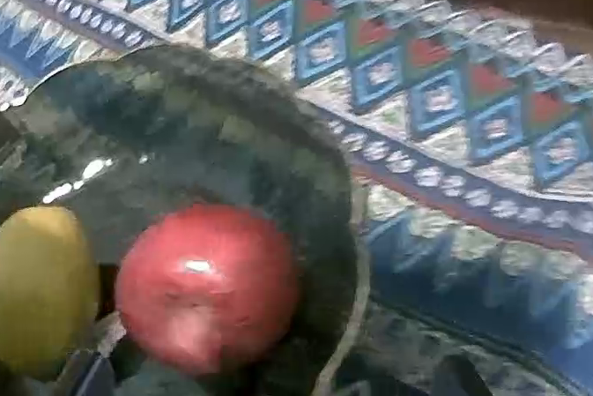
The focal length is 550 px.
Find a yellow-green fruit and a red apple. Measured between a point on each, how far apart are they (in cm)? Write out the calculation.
Yellow-green fruit: pixel (39, 284), depth ≈ 22.5 cm
Red apple: pixel (205, 287), depth ≈ 19.8 cm
Difference in the image plane ≈ 7.8 cm
Depth difference = 22.5 - 19.8 = 2.7 cm
Distance = sqrt(difference in the image plane^2 + depth difference^2) = sqrt(7.8^2 + 2.7^2) = 8.3 cm
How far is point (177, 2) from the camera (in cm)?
34.4
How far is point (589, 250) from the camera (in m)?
0.198
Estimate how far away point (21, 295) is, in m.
0.225
